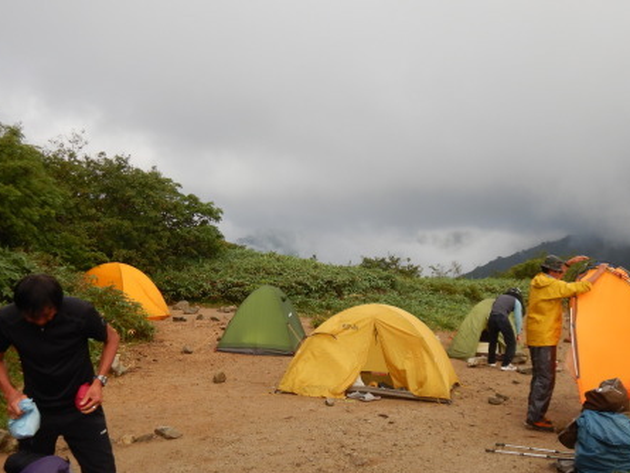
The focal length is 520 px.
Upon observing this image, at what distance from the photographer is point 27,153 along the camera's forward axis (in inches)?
441

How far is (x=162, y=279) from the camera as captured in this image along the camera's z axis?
18.7 metres

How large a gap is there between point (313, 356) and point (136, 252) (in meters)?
13.4

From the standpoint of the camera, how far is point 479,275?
31.1 meters

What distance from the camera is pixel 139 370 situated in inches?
382

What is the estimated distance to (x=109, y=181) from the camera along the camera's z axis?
67.9 feet

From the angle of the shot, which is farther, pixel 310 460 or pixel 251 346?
pixel 251 346

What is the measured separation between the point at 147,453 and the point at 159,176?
1728cm

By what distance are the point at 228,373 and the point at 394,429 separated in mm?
4255

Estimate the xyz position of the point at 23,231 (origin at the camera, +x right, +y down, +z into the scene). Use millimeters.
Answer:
(-5497, -51, 10572)

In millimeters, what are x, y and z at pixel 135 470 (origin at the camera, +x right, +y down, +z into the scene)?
(-1738, 2299, 5135)

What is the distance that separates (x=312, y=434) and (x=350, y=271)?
51.3 feet

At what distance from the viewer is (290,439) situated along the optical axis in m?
5.89

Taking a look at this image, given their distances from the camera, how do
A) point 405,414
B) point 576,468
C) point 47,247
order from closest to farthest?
point 576,468
point 405,414
point 47,247

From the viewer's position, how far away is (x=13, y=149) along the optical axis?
11045 mm

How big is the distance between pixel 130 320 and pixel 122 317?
18cm

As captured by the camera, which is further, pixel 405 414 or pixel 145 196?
pixel 145 196

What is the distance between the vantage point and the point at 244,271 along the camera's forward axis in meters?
20.4

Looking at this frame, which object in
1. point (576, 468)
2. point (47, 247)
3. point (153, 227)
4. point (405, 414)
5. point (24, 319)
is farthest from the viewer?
point (153, 227)

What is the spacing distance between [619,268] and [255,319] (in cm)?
732

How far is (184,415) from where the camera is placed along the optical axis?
7064 mm

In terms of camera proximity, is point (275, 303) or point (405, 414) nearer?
point (405, 414)

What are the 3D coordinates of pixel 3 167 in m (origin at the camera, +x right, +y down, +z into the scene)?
(-5.70, -1.23, 10.39)
